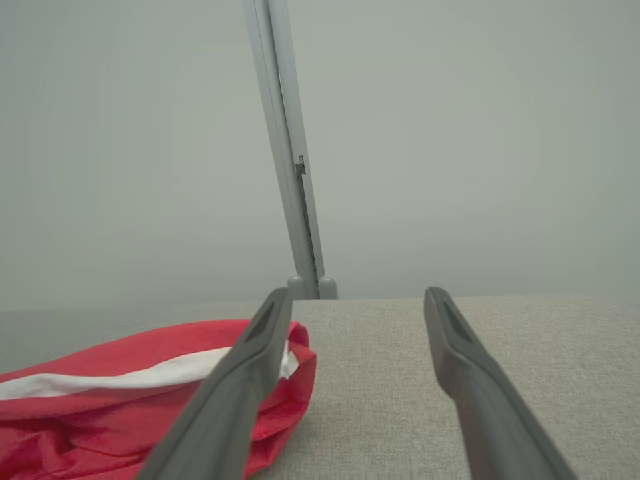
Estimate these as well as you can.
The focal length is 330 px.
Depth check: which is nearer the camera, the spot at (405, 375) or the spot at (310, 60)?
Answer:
The spot at (405, 375).
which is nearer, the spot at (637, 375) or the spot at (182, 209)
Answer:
The spot at (637, 375).
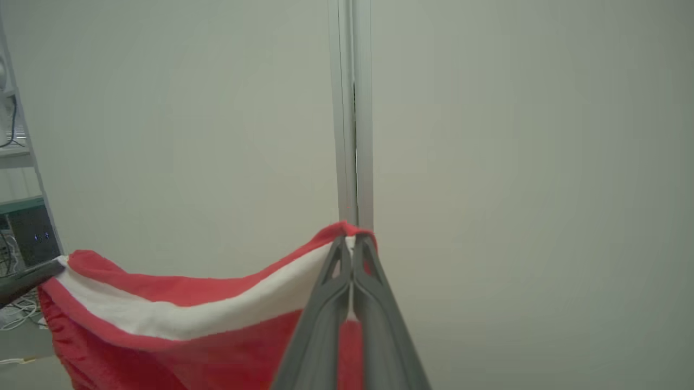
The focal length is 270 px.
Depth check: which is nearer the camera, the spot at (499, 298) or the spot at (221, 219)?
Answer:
The spot at (499, 298).
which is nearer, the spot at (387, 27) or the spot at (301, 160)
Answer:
The spot at (387, 27).
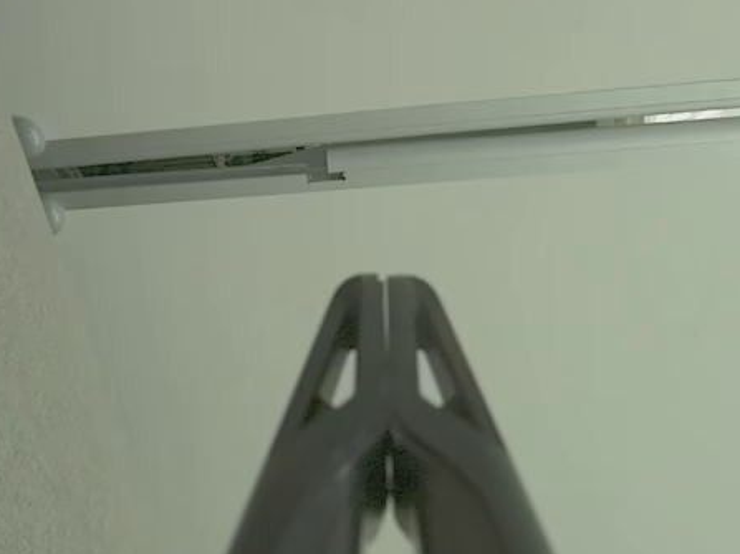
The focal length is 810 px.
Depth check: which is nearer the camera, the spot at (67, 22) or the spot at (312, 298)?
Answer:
The spot at (67, 22).
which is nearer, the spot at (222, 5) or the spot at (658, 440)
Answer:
The spot at (222, 5).
